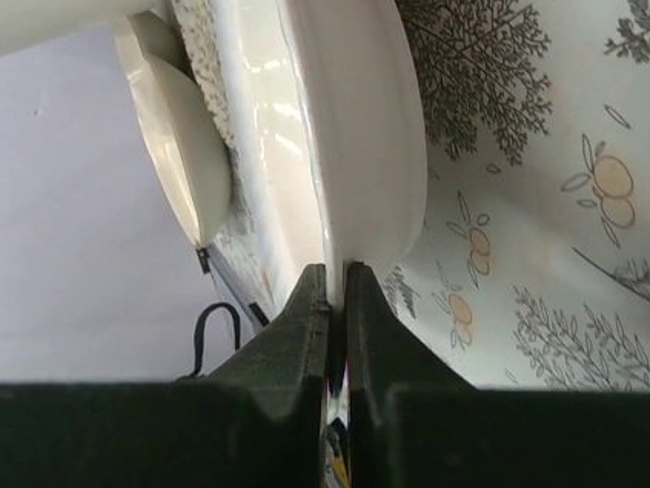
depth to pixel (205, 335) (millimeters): 857
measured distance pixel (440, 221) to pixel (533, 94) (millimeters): 70
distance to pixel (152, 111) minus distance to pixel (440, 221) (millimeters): 280
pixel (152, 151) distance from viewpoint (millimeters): 589
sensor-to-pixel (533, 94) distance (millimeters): 138
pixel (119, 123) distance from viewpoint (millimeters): 685
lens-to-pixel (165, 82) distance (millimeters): 410
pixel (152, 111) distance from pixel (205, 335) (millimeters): 442
